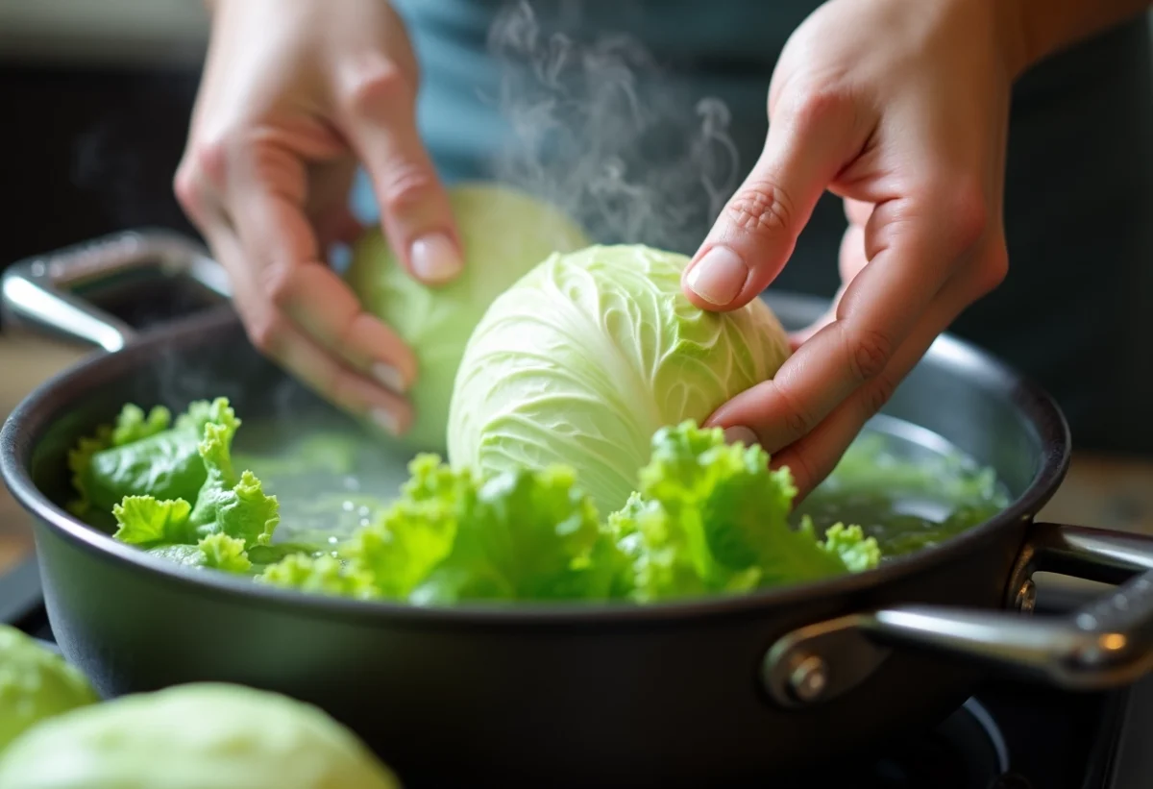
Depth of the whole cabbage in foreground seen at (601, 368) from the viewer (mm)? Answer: approximately 536 millimetres
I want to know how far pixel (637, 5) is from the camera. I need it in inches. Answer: approximately 29.3 inches
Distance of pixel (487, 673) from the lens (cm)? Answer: approximately 43.0 centimetres
